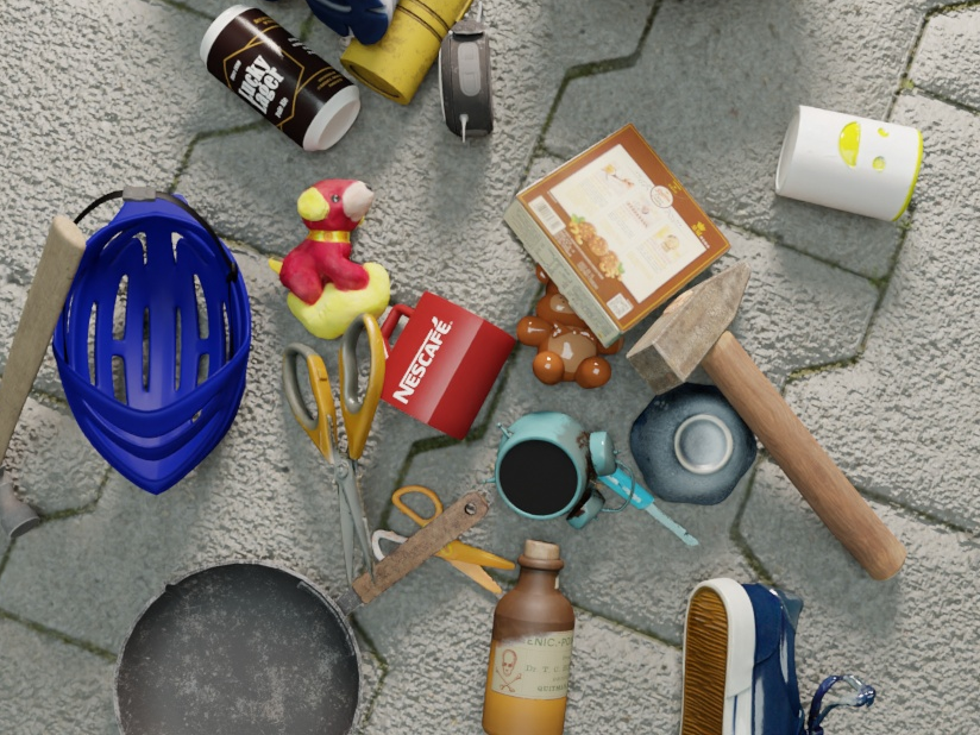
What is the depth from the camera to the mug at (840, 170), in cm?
94.8
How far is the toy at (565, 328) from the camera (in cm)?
93.7
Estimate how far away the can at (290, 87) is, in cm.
94.3
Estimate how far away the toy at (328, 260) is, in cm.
93.9
